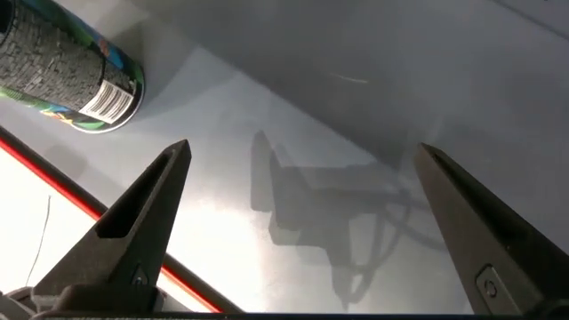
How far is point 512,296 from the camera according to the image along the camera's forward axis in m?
0.070

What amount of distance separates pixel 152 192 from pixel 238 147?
0.472ft

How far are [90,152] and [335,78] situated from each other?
0.211 m

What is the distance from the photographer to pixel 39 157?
0.780ft

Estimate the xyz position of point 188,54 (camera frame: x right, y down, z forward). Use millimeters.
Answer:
(-81, -90, 248)

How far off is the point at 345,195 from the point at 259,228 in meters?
0.072

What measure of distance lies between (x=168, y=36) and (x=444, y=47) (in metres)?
0.238

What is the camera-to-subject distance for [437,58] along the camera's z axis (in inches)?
9.62

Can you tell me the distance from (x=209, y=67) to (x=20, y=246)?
0.689 ft

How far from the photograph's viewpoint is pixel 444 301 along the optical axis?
0.217 m

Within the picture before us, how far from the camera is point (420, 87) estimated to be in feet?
0.789

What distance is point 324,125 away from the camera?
0.775ft

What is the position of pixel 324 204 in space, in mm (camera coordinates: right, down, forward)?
(32, 34, 226)

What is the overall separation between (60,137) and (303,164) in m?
0.203

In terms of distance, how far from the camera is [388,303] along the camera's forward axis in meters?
0.216

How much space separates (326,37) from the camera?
248 millimetres

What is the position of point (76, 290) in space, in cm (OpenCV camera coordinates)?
(-4.3, 2.7, 6.0)

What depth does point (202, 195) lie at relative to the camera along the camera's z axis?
228 millimetres
